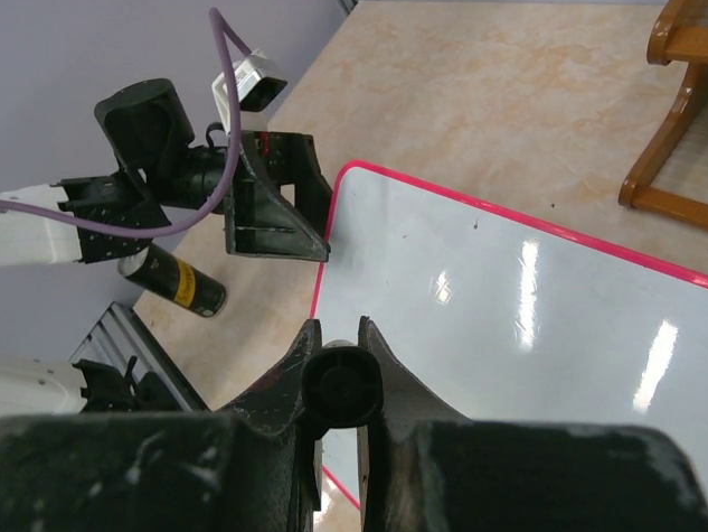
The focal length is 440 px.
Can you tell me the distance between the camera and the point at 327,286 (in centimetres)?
40.5

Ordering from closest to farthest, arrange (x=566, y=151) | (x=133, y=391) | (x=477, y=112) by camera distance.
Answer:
(x=566, y=151) → (x=477, y=112) → (x=133, y=391)

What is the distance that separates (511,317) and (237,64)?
0.974 feet

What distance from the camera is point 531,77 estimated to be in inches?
21.64

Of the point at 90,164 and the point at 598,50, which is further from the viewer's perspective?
the point at 90,164

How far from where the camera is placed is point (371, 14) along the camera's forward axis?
0.79 meters

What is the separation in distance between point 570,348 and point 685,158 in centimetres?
29.4

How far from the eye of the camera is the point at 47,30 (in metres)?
0.59

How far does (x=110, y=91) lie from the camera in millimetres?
666

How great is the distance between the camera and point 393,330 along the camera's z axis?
349 millimetres

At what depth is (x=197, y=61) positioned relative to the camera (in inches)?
28.77

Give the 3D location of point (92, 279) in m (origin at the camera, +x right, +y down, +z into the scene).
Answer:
(-0.455, 0.023, 0.757)

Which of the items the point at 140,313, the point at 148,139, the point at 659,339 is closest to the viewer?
the point at 659,339

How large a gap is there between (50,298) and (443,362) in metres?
0.70

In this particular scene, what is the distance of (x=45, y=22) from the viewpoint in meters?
0.59

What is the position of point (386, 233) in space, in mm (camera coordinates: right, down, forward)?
(26, -26, 346)

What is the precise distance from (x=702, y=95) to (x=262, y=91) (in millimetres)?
400

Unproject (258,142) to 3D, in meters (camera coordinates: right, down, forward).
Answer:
(-0.082, -0.106, 0.377)

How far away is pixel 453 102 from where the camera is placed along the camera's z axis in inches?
23.50

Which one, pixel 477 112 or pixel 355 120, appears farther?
pixel 355 120

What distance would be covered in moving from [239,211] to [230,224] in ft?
0.04

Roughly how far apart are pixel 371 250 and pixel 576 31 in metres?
0.43

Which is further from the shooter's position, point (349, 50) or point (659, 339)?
point (349, 50)
